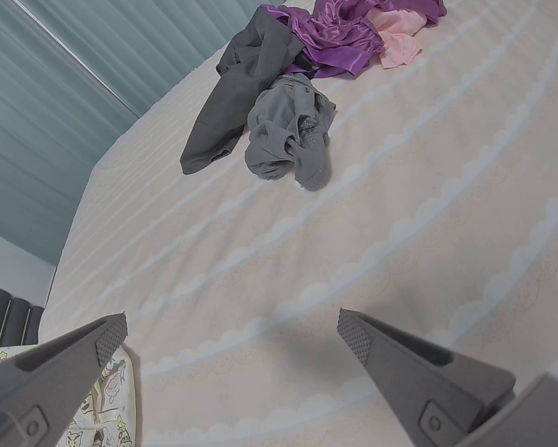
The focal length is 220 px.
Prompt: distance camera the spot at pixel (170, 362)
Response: 19.8 cm.

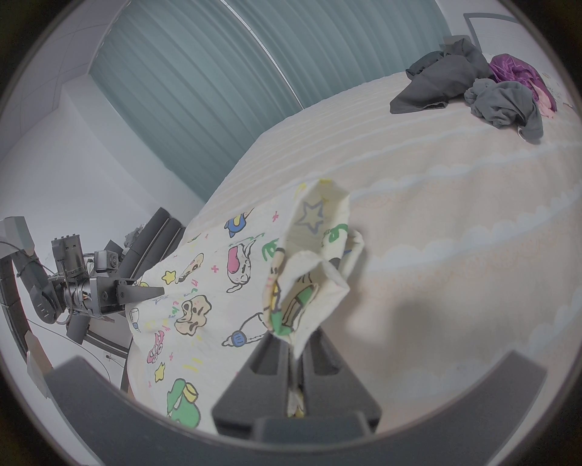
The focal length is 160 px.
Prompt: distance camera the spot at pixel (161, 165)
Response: 147.0 cm.

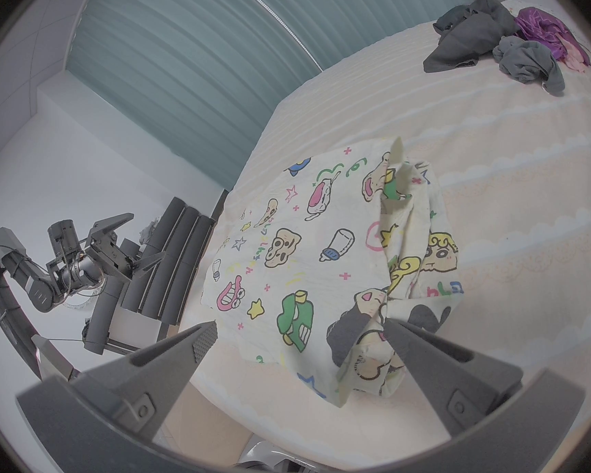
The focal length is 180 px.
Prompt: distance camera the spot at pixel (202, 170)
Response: 198.3 cm.

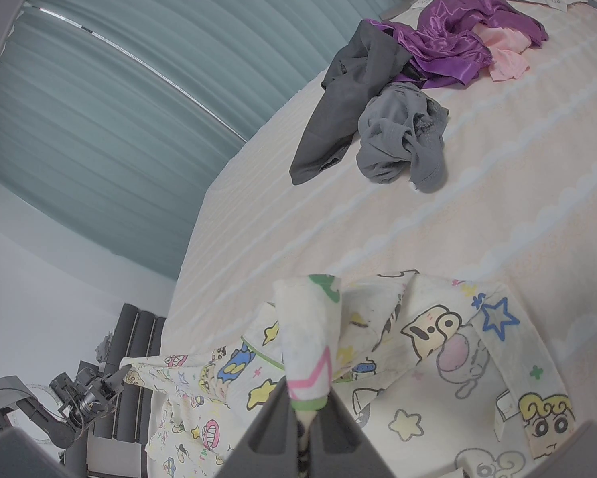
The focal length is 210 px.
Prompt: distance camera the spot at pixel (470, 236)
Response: 13.6 cm.

